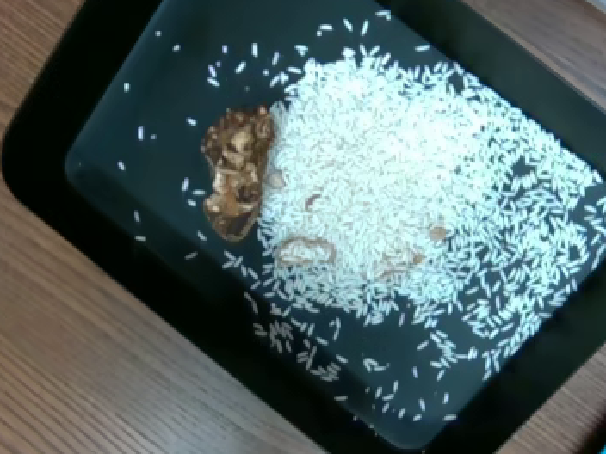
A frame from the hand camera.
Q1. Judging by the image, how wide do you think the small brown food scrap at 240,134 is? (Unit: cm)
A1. 2.6

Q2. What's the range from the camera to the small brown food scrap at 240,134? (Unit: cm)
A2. 25.4

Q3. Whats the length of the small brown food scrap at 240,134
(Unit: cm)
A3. 5.9

